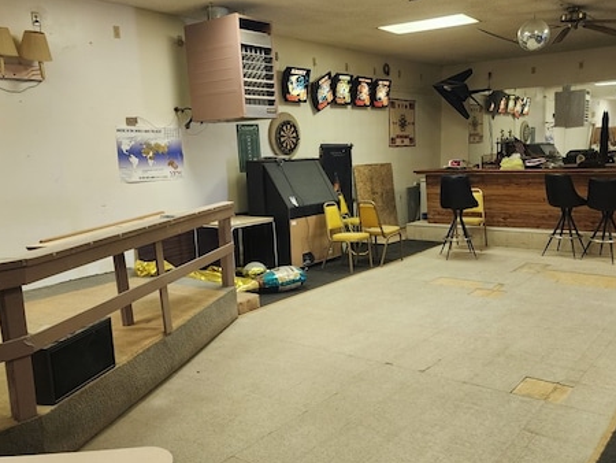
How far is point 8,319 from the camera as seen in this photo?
2.44 metres

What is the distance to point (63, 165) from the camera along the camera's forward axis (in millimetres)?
5231

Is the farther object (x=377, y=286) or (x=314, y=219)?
(x=314, y=219)

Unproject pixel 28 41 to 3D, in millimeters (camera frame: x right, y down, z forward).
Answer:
(-2362, -1601, 4763)

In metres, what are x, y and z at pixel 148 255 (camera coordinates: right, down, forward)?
(-1.73, 0.26, 6.00)

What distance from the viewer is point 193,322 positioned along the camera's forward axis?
4.12 metres

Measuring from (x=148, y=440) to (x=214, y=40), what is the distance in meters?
4.30

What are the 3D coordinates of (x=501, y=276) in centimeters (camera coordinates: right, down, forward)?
(225, 52, 617)

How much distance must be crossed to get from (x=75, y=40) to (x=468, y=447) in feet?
16.1

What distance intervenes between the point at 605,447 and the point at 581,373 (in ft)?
3.05

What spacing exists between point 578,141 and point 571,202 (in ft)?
31.1

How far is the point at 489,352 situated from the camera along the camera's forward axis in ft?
12.8

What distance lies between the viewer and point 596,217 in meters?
7.21

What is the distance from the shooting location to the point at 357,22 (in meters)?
6.74

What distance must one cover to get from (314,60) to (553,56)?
4.56 metres

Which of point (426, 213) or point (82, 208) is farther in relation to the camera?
point (426, 213)

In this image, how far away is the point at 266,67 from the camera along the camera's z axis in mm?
6180

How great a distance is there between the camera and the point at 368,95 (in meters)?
9.04

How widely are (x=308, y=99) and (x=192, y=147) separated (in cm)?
233

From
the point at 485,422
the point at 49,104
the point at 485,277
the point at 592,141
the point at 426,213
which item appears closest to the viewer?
the point at 485,422

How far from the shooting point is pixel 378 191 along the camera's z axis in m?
9.24

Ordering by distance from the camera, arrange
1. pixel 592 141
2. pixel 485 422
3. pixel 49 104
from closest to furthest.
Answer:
pixel 485 422
pixel 49 104
pixel 592 141

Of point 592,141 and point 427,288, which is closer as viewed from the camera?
point 427,288
